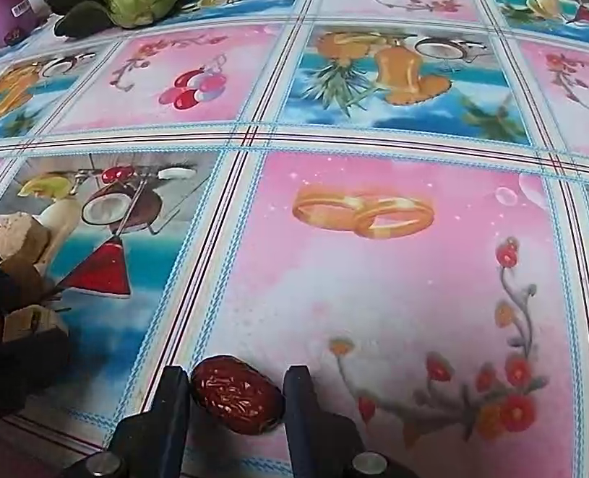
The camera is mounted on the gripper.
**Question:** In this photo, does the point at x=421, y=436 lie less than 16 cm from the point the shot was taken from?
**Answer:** yes

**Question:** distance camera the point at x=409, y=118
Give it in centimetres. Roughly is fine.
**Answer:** Looks like 21 cm.

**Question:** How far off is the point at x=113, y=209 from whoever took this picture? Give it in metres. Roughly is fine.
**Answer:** About 0.19 m from the camera.

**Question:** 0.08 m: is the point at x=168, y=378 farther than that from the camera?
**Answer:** yes

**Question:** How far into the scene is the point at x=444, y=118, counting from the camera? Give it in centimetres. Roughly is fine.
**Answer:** Close to 20 cm.

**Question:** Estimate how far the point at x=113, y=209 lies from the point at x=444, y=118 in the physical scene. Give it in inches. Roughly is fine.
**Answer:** My estimate is 6 in.

